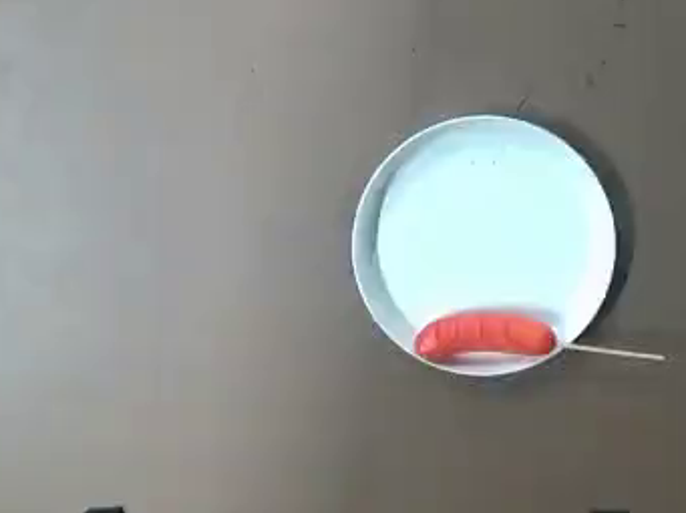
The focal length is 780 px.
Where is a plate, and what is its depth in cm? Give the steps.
Pixel: (481, 212)
Opposite edges: (353, 240), (615, 229)
Size in the image = √((615 − 353)² + (240 − 229)²) = 262 px
Real size ≈ 18.2 cm
Distance from the camera = focal length × real size / size in the image = 780 × 18.2 / 262 = 54.2 cm
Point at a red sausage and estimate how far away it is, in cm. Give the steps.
Pixel: (509, 332)
Opposite edges: (414, 339), (551, 330)
Size in the image = √((551 − 414)² + (339 − 330)²) = 137 px
Real size ≈ 9.5 cm
Distance from the camera = focal length × real size / size in the image = 780 × 9.5 / 137 = 54.1 cm
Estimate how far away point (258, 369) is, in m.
0.58
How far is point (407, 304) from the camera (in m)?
0.57
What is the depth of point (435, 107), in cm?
55.1
